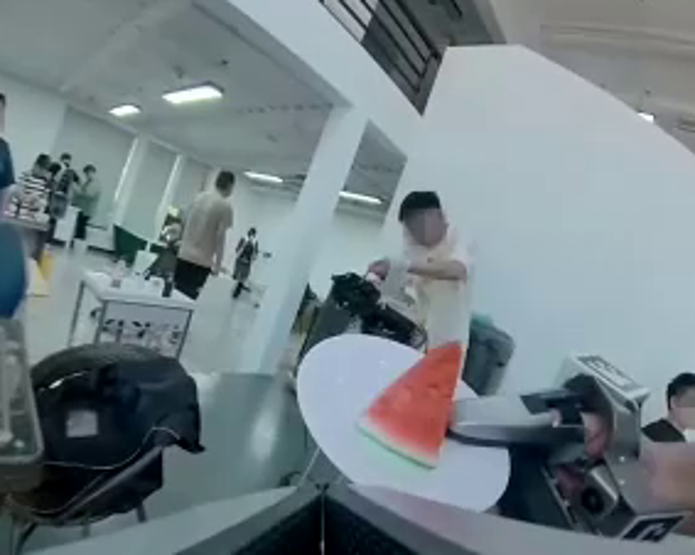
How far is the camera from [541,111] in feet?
9.942

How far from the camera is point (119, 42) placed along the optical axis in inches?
122.74

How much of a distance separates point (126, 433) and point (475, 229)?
9.853ft

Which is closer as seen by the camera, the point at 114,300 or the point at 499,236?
the point at 114,300

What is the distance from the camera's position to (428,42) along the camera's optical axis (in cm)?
366.4

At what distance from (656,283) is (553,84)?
1914 mm

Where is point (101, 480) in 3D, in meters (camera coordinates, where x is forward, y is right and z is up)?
(0.694, -0.577, -0.479)

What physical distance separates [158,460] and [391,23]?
387.0 centimetres

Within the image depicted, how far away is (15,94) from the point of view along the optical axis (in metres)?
4.413

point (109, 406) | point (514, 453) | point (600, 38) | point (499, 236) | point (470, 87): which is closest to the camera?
point (514, 453)

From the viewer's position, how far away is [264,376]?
307.3 centimetres

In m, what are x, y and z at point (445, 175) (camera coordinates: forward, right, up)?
(3.402, 0.918, 0.953)

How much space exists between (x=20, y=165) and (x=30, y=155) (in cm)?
23.6

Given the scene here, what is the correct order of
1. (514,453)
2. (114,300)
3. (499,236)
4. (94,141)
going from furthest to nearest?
(94,141) > (499,236) > (114,300) > (514,453)

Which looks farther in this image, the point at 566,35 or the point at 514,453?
the point at 566,35

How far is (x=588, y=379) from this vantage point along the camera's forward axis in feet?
0.818

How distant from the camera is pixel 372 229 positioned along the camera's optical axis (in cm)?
563.4

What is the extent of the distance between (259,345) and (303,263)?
0.772m

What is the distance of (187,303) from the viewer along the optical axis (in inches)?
94.96

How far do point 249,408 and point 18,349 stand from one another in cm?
193.0

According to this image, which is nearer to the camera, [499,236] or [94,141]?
[499,236]

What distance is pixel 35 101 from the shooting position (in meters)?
4.697

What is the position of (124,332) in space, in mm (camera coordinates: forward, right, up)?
(2116, -1431, -343)
